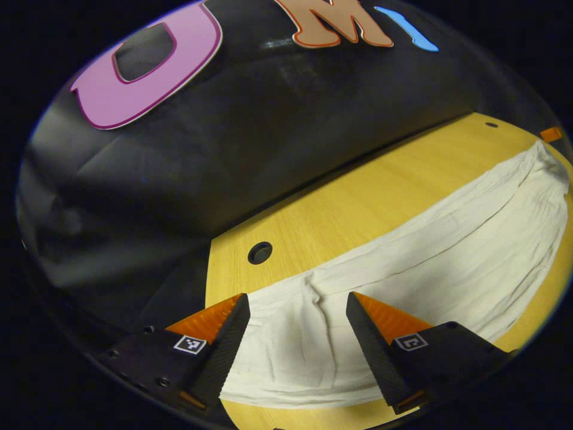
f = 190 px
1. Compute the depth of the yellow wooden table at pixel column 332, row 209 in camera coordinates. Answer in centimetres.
33.7cm
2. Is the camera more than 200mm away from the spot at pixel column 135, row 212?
yes
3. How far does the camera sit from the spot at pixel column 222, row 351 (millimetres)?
75mm
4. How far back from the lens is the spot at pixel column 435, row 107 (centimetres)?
32.3cm
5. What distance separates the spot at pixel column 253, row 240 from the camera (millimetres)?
372mm
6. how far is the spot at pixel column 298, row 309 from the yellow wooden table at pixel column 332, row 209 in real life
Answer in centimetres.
20.4cm
